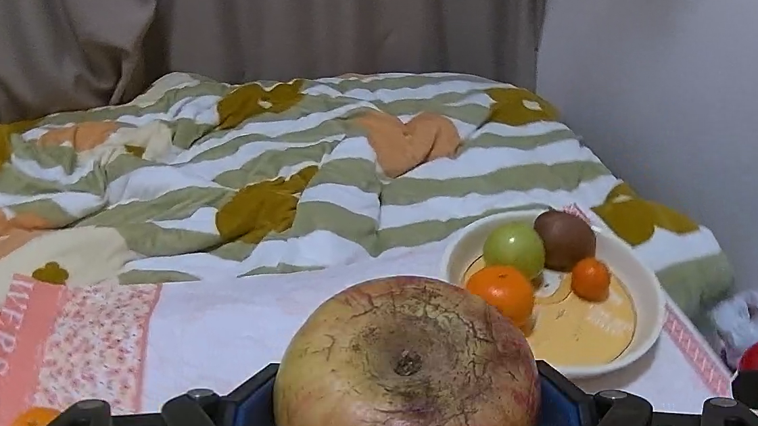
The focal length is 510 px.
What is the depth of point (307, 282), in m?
0.464
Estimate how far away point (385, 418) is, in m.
0.105
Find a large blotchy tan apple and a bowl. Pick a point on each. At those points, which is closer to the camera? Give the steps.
Large blotchy tan apple: pixel (407, 391), depth ~ 10.9 cm
Bowl: pixel (583, 339), depth ~ 40.6 cm
Depths: 10.9 < 40.6
Closer to the camera: large blotchy tan apple
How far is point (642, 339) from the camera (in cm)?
38.3
